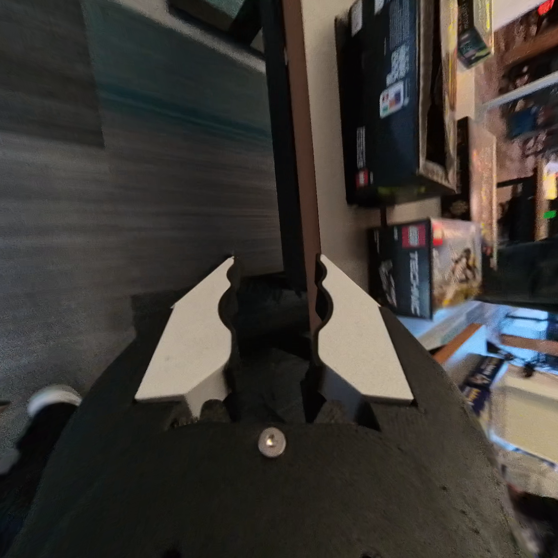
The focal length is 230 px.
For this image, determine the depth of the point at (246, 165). 101.8 cm.
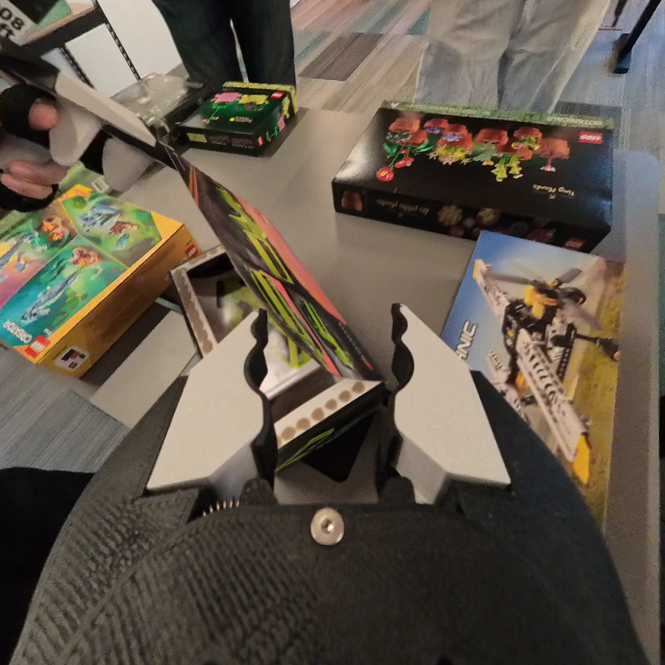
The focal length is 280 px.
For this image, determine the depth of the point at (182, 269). 33.5 cm.
